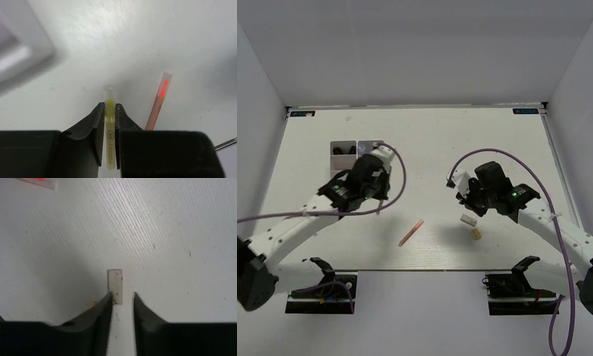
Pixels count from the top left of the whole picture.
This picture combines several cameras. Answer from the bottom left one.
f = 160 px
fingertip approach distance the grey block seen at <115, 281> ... 0.06 m.
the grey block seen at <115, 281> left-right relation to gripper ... Left.
